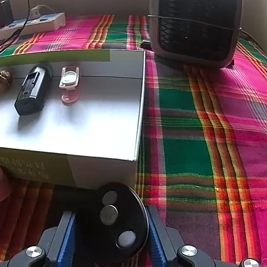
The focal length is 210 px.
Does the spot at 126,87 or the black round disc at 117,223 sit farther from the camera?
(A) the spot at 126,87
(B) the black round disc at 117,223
A
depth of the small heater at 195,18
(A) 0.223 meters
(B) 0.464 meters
A
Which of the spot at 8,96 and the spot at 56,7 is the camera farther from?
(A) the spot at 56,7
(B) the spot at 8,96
A
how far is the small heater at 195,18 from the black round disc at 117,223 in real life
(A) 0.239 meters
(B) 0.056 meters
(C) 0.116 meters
A
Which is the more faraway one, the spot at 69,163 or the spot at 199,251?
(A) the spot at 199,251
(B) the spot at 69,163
B
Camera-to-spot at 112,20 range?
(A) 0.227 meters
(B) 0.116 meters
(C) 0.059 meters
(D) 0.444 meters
D
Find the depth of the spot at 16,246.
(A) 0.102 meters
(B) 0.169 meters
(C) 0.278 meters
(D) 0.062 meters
A
